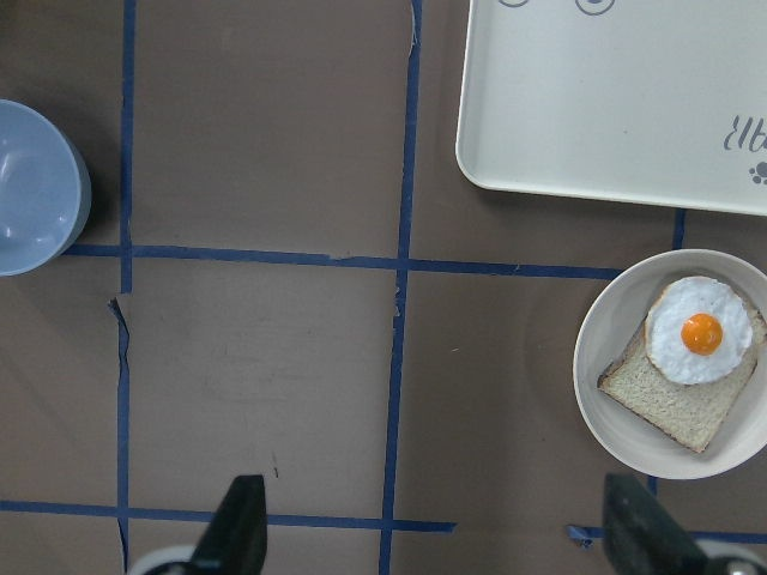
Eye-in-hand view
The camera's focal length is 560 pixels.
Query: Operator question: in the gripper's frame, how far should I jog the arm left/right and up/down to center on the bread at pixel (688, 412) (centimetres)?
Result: 24.6 cm right / 8.5 cm down
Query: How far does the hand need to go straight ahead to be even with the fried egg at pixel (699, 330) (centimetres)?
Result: 30.4 cm
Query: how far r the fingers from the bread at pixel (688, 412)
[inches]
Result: 16.1 in
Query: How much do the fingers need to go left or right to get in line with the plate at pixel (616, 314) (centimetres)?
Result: 18.6 cm right
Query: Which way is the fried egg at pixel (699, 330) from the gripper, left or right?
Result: right
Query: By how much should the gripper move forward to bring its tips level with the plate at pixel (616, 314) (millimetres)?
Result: 330 mm
